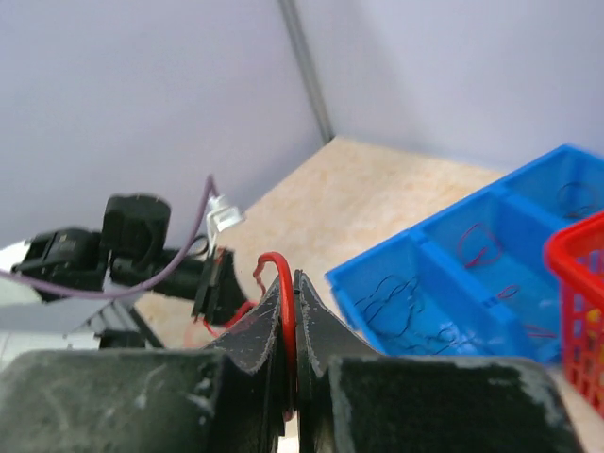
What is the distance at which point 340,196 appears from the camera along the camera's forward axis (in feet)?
2.865

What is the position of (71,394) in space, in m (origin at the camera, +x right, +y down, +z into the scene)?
(-0.020, 0.014, 0.031)

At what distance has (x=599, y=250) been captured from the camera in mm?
352

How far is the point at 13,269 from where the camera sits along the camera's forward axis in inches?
16.04

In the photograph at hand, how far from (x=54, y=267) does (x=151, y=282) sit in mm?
104

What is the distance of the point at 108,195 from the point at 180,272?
431mm

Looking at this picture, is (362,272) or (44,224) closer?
(362,272)

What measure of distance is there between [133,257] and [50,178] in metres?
0.402

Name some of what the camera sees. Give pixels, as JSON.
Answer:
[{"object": "red cable", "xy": [286, 311]}]

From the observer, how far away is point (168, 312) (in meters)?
0.770

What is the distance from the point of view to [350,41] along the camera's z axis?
0.845 metres

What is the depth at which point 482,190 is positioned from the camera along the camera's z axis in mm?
585

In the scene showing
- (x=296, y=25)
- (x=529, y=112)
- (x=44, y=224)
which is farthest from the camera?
(x=296, y=25)

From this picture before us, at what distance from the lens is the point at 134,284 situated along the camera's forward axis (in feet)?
1.464

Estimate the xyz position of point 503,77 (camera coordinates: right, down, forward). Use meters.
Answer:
(0.363, -0.273, 0.659)

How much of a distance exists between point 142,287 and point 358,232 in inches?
17.84

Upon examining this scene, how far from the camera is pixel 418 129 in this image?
871 mm

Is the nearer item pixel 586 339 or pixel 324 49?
pixel 586 339
